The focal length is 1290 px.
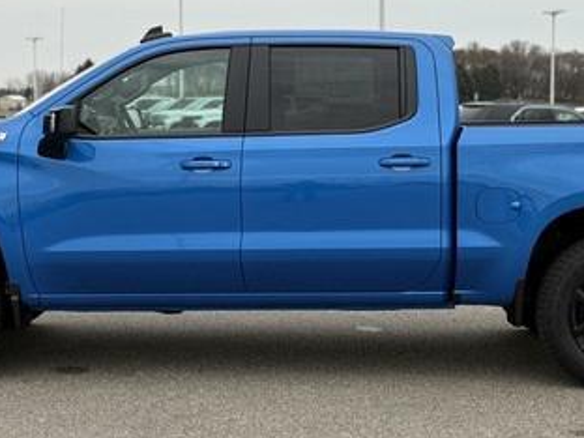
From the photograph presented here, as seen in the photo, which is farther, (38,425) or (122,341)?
(122,341)

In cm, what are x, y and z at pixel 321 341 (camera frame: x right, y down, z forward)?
(18, 77, 810)

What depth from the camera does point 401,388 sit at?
6791mm

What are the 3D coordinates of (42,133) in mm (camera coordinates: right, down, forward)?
(-1305, -445, 6744)

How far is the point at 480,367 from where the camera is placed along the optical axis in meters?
7.33

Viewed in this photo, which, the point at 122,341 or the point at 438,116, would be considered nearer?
the point at 438,116

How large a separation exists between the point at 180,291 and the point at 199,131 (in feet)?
2.78

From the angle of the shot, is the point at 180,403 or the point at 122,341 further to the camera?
the point at 122,341

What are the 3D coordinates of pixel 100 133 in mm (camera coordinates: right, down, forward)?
(-1017, -451, 6846)

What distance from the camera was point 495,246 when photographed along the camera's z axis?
22.0ft

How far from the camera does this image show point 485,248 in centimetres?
673

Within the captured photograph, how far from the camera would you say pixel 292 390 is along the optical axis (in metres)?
6.72

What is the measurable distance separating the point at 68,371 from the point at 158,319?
1.70 m

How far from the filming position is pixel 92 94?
685 centimetres

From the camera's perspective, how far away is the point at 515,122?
691 cm

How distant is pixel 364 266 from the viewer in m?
6.74

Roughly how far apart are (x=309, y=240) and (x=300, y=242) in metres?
0.05

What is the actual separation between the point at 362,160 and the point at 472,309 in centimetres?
289

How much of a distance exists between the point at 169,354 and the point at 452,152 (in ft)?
7.03

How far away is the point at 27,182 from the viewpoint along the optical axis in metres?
6.74

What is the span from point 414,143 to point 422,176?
18 cm
